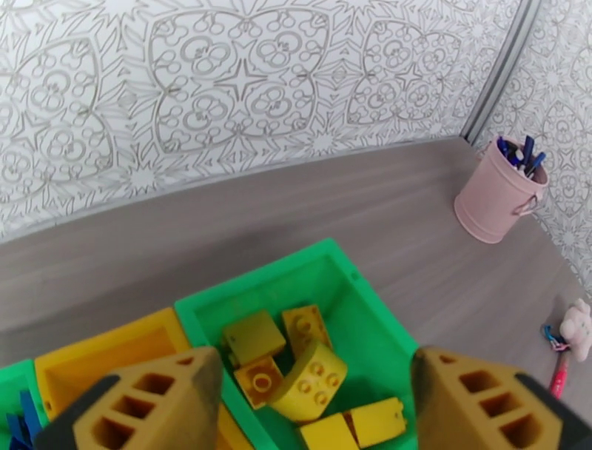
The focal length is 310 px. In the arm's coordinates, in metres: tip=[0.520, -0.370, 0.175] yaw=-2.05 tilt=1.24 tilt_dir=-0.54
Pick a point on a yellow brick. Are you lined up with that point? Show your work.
Yellow brick: pixel (254, 338)
Spot straight below the gripper: (276, 408)
Error right in the picture ≈ -0.019 m
Error up in the picture ≈ 0.051 m
Picture right, in the arm's axes = (cos(yaw), sin(yaw)) = (cos(-2.05), sin(-2.05)) = (-0.461, -0.887)
Picture up, in the arm's axes = (-sin(yaw), cos(yaw)) = (0.887, -0.461)
Move = error right × picture right + error up × picture up = -0.019 × (-0.461, -0.887) + 0.051 × (0.887, -0.461) = (0.054, -0.007) m
New position = tip + move = (0.520, -0.370) + (0.054, -0.007) = (0.574, -0.377) m
Length of the move = √(0.054² + (-0.007)²) = 0.054 m
Lined up (within 0.02 m)? 0.054 ≥ 0.02, so no
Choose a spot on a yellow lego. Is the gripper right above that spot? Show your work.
Yellow lego: pixel (307, 389)
Spot straight below the gripper: (276, 408)
Error right in the picture ≈ 0.019 m
Error up in the picture ≈ 0.013 m
Picture right, in the arm's axes = (cos(yaw), sin(yaw)) = (cos(-2.05), sin(-2.05)) = (-0.461, -0.887)
Picture up, in the arm's axes = (-sin(yaw), cos(yaw)) = (0.887, -0.461)
Move = error right × picture right + error up × picture up = 0.019 × (-0.461, -0.887) + 0.013 × (0.887, -0.461) = (0.003, -0.023) m
New position = tip + move = (0.520, -0.370) + (0.003, -0.023) = (0.523, -0.393) m
Length of the move = √(0.003² + (-0.023)²) = 0.023 m
Lined up (within 0.02 m)? 0.023 ≥ 0.02, so no
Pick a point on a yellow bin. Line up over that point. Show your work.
Yellow bin: pixel (126, 347)
Spot straight below the gripper: (276, 408)
Error right in the picture ≈ -0.102 m
Error up in the picture ≈ 0.018 m
Picture right, in the arm's axes = (cos(yaw), sin(yaw)) = (cos(-2.05), sin(-2.05)) = (-0.461, -0.887)
Picture up, in the arm's axes = (-sin(yaw), cos(yaw)) = (0.887, -0.461)
Move = error right × picture right + error up × picture up = -0.102 × (-0.461, -0.887) + 0.018 × (0.887, -0.461) = (0.063, 0.082) m
New position = tip + move = (0.520, -0.370) + (0.063, 0.082) = (0.583, -0.288) m
Length of the move = √(0.063² + 0.082²) = 0.103 m
Already lined up (within 0.02 m)? 0.103 ≥ 0.02, so no
